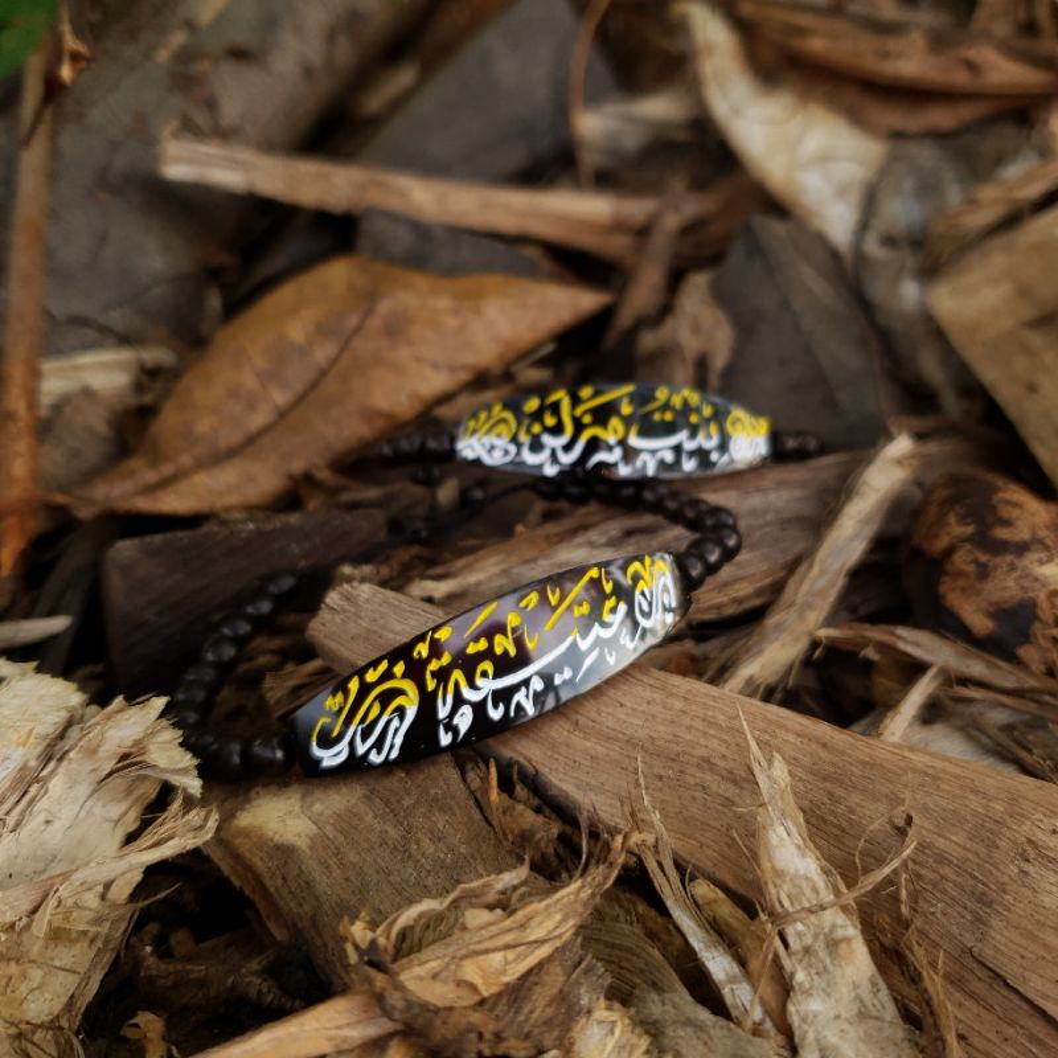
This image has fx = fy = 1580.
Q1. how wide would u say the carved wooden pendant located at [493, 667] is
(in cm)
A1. about 1.3 centimetres

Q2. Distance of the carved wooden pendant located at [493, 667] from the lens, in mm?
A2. about 165 millimetres

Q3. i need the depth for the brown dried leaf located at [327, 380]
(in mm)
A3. about 208 millimetres

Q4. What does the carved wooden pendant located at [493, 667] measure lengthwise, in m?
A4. about 0.044 metres

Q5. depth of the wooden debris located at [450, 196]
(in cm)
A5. about 23.3 centimetres

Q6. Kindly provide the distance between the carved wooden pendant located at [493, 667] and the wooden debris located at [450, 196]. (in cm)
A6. about 9.4 centimetres

